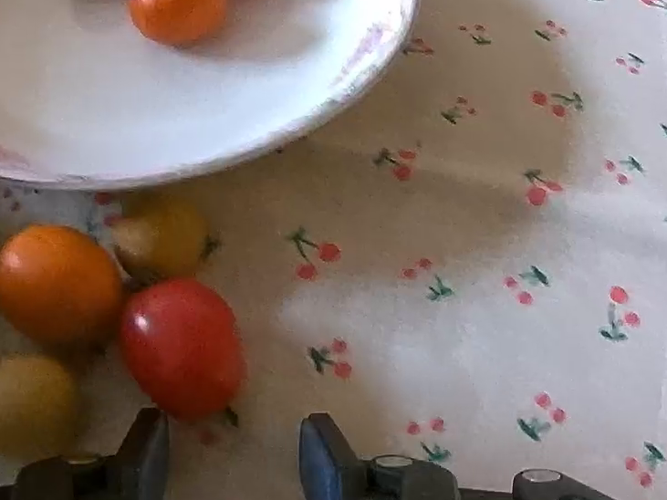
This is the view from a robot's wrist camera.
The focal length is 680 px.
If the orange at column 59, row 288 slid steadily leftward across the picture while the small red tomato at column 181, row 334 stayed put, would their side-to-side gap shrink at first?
No
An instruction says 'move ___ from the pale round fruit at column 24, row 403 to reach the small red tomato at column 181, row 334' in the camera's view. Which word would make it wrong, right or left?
Left
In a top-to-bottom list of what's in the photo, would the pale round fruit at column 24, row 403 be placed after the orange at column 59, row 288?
Yes
